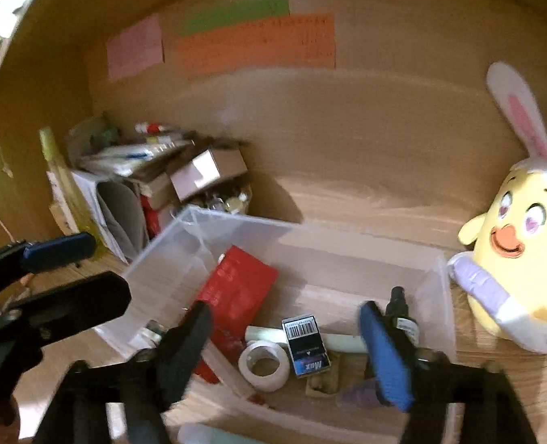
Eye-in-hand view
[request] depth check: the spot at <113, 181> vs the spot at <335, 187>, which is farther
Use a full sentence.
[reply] Of the two, the spot at <113, 181> and the spot at <335, 187>, the farther is the spot at <335, 187>.
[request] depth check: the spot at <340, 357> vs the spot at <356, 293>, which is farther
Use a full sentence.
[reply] Of the two, the spot at <340, 357> and the spot at <356, 293>, the farther is the spot at <356, 293>.
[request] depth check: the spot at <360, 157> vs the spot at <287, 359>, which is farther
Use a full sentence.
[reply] Of the two, the spot at <360, 157> and the spot at <287, 359>, the farther is the spot at <360, 157>.
